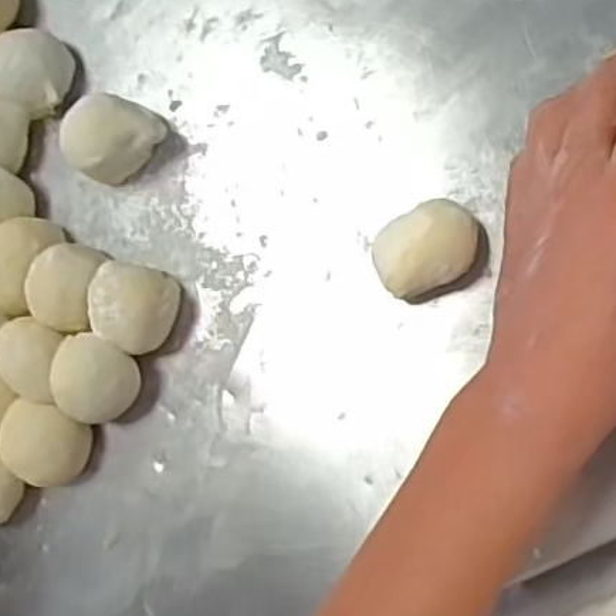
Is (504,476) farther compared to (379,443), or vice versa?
(379,443)

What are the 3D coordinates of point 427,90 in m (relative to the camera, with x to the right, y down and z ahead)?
(0.058, -0.102, 0.389)

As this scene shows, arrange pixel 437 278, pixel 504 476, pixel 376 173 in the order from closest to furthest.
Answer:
pixel 504 476 < pixel 437 278 < pixel 376 173

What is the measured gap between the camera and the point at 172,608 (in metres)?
0.417

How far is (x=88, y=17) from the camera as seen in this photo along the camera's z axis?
0.439 metres

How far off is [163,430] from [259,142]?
151 mm

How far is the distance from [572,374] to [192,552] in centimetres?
21.9

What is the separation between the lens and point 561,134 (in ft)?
1.067

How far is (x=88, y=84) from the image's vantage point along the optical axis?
0.434m

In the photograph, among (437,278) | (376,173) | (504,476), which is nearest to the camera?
(504,476)

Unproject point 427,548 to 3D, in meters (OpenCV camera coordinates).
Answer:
(0.045, 0.091, 0.302)

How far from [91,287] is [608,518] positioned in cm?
26.1

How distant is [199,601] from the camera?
1.346 feet

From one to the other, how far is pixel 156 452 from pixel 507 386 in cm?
19.7

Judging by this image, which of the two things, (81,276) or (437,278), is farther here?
(81,276)

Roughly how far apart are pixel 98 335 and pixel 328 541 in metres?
0.146

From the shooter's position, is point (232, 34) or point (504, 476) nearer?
point (504, 476)

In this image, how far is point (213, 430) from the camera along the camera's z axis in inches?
16.37

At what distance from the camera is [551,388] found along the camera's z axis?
0.291 m

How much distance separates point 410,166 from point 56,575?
277 millimetres

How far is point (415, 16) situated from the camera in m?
0.393

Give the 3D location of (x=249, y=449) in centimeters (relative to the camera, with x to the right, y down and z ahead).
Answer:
(-2.8, 7.0, 41.0)

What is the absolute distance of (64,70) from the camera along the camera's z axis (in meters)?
0.430
